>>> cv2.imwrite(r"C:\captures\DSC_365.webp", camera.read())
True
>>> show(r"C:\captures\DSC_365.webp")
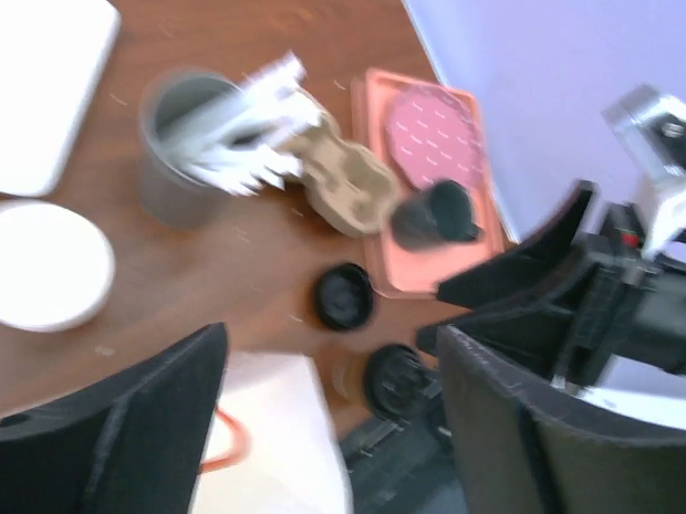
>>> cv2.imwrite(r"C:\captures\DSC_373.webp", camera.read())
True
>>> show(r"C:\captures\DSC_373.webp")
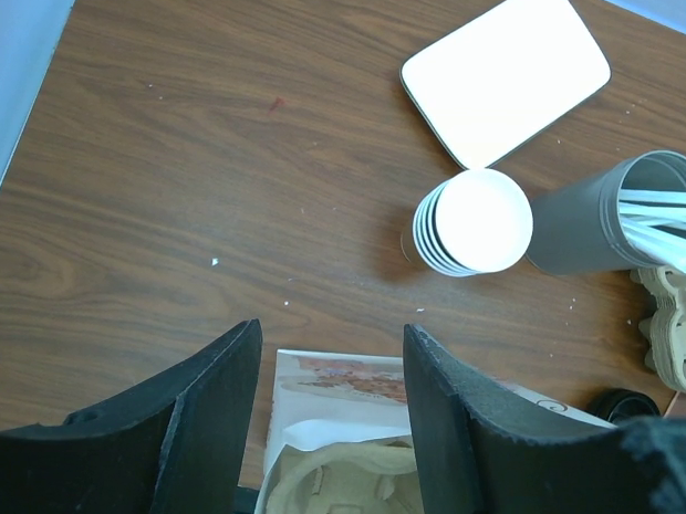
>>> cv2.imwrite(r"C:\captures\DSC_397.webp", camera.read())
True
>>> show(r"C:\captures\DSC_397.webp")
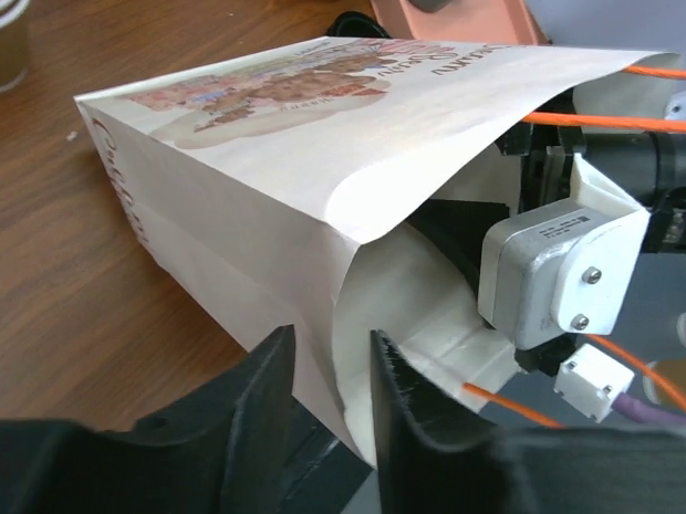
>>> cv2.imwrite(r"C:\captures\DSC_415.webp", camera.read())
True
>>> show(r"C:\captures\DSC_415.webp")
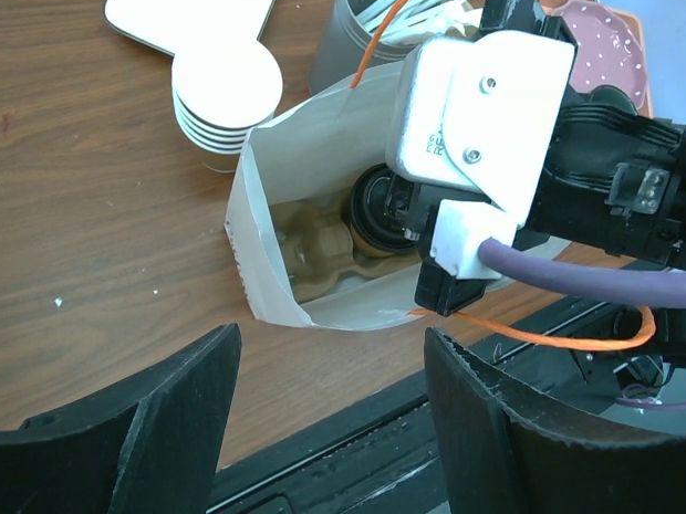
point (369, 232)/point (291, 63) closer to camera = point (369, 232)
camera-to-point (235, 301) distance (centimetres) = 47.1
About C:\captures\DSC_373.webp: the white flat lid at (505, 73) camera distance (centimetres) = 50.5
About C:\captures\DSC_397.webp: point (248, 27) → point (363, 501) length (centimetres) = 45.5
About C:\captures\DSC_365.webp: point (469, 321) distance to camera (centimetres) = 23.7
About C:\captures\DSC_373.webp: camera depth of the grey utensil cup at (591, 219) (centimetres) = 39.8
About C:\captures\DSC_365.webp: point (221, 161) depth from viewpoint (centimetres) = 39.7
